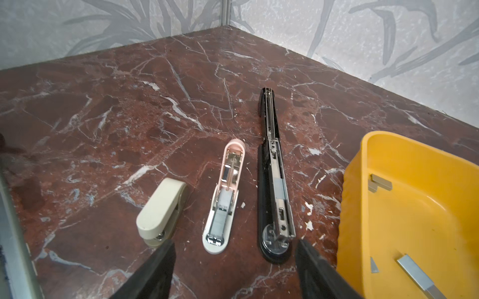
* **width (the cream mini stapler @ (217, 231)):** 0.027 metres
